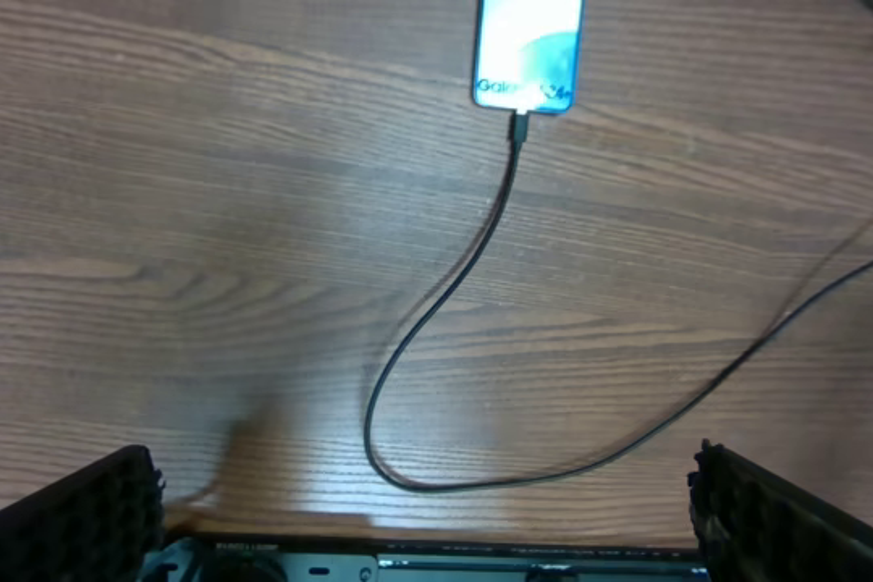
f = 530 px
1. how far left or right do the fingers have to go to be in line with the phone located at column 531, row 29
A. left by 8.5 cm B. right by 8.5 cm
B
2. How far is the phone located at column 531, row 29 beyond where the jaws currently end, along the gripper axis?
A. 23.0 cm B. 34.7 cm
B
